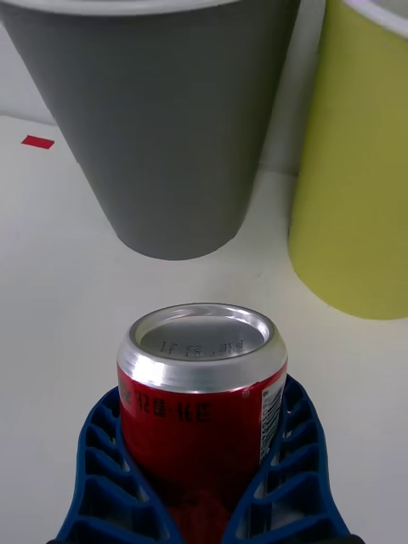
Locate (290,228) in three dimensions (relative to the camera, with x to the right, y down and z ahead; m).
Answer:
(0.091, -0.047, 0.341)

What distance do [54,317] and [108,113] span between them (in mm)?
199

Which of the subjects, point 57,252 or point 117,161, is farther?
point 57,252

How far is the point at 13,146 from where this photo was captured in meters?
0.450

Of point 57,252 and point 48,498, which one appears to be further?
point 57,252

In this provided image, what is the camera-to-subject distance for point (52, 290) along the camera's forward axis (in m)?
0.328

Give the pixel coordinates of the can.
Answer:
(201, 388)

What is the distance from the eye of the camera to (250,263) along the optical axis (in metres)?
0.343

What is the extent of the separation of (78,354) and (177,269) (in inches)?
4.80

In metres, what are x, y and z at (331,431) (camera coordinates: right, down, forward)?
(0.101, 0.122, 0.257)

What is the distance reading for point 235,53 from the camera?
170 millimetres

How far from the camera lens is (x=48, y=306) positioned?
1.045ft

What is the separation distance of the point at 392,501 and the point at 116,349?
0.778 ft

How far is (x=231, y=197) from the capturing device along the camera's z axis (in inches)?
11.49

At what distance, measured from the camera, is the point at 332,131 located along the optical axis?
19.9 cm

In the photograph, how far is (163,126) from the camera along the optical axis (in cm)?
19.7

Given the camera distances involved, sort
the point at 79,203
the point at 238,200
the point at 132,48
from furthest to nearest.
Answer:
the point at 79,203 → the point at 238,200 → the point at 132,48

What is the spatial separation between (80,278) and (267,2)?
0.270 metres
